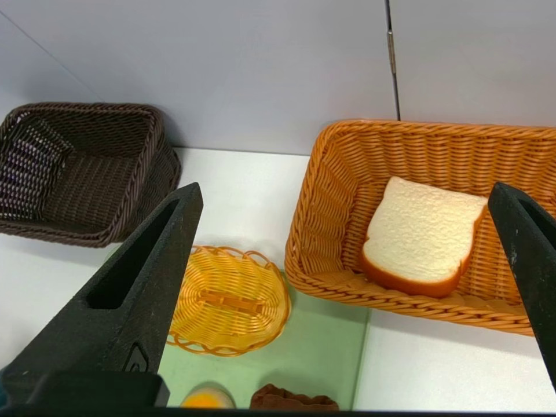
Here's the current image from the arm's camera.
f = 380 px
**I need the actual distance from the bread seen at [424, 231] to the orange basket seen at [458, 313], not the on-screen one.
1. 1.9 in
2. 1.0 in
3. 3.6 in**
3

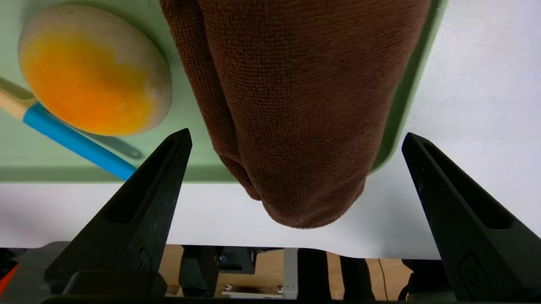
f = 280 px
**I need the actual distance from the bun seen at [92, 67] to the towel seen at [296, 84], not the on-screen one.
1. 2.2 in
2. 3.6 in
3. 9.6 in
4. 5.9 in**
2

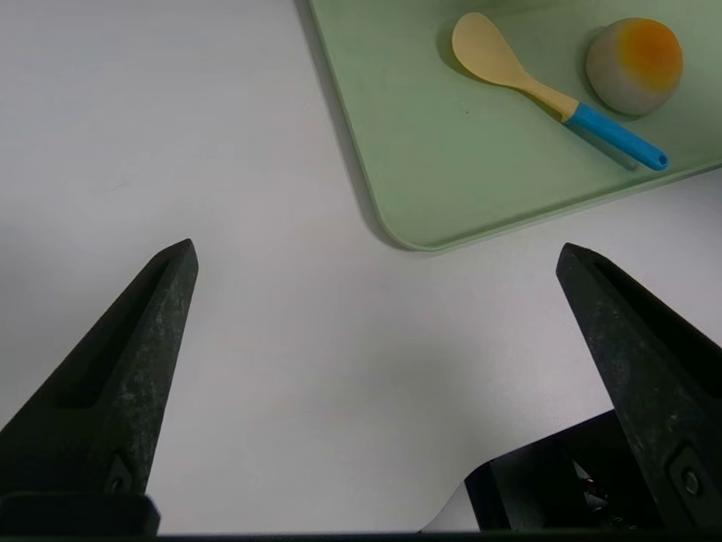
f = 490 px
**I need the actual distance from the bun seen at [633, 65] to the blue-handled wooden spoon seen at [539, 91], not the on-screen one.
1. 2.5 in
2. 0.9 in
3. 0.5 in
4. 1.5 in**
1

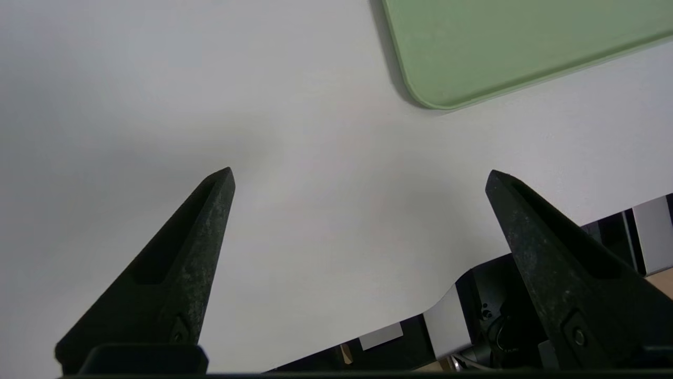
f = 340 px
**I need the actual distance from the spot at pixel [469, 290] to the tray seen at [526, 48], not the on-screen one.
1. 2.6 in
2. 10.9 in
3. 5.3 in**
2

